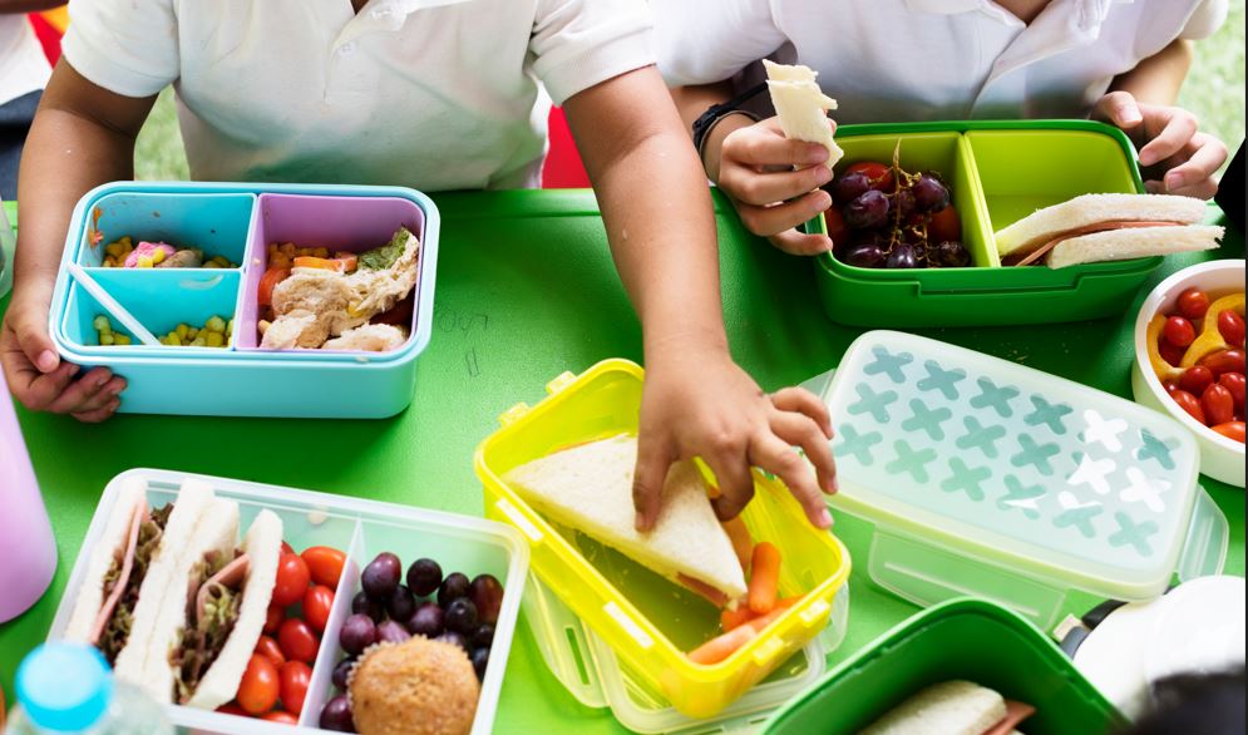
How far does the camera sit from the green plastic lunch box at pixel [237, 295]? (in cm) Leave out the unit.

88

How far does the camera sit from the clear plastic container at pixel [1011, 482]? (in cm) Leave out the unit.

86

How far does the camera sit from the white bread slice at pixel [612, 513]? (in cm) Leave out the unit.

83

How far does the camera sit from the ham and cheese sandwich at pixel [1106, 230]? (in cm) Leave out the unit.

91

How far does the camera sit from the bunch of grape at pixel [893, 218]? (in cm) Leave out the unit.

95

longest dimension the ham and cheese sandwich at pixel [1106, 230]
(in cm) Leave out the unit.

11

